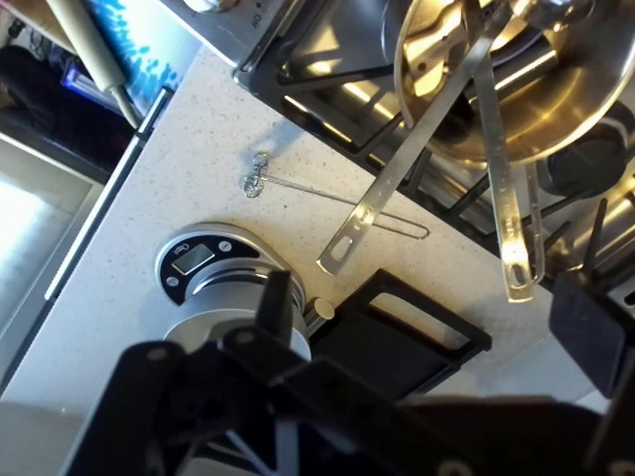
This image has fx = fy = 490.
Q1. What is the distance between the camera and the spot at (173, 370)?
1: 26.4 centimeters 2: 16.5 centimeters 3: 6.5 centimeters 4: 10.4 centimeters
A1. 4

Q2. Give me the range from the camera to the bowl at (194, 324).
1: 84.6 centimeters 2: 59.7 centimeters
A2. 2

Q3. Assess if the spot at (77, 264) is at a larger distance from the camera than the spot at (129, 411).
1: Yes 2: No
A3. 1

Q4. Camera-to-spot at (608, 275) range?
1: 132.0 centimeters 2: 60.7 centimeters 3: 89.5 centimeters
A4. 2

Q5. Determine whether the spot at (51, 221) or the spot at (268, 80) is closer to the camera.
1: the spot at (268, 80) 2: the spot at (51, 221)
A5. 1

Q6. Please give distance of the spot at (173, 370) from the bowl at (194, 324).
1: 94.7 centimeters 2: 51.4 centimeters
A6. 2

